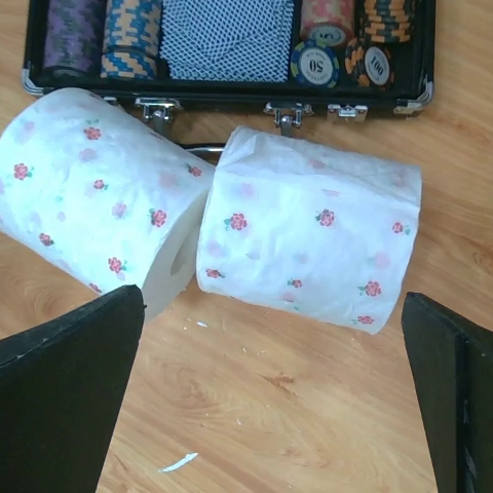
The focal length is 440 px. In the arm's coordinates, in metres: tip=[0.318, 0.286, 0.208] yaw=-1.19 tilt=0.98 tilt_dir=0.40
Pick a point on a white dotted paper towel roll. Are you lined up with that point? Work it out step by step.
White dotted paper towel roll: at (309, 231)
Where the gripper would land if it went straight down: (284, 293)
Error right in the image ≈ 0.014 m
Error up in the image ≈ 0.033 m
Image right, in the arm's axes = (cos(yaw), sin(yaw)) = (cos(-1.19), sin(-1.19)) = (0.372, -0.928)
Image up, in the arm's axes = (-sin(yaw), cos(yaw)) = (0.928, 0.372)
Move = error right × image right + error up × image up = 0.014 × (0.372, -0.928) + 0.033 × (0.928, 0.372) = (0.036, -0.001) m
New position = tip + move = (0.318, 0.286) + (0.036, -0.001) = (0.354, 0.285) m
Distance to move = √(0.036² + (-0.001)²) = 0.036 m
Lined up (within 0.02 m)? 0.036 ≥ 0.02, so no
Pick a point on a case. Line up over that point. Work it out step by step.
Case: at (291, 102)
Where the gripper would land if it went straight down: (284, 293)
Error right in the image ≈ 0.003 m
Error up in the image ≈ 0.134 m
Image right, in the arm's axes = (cos(yaw), sin(yaw)) = (cos(-1.19), sin(-1.19)) = (0.372, -0.928)
Image up, in the arm's axes = (-sin(yaw), cos(yaw)) = (0.928, 0.372)
Move = error right × image right + error up × image up = 0.003 × (0.372, -0.928) + 0.134 × (0.928, 0.372) = (0.125, 0.047) m
New position = tip + move = (0.318, 0.286) + (0.125, 0.047) = (0.443, 0.333) m
Distance to move = √(0.125² + 0.047²) = 0.134 m
Already lined up (within 0.02 m)? 0.134 ≥ 0.02, so no
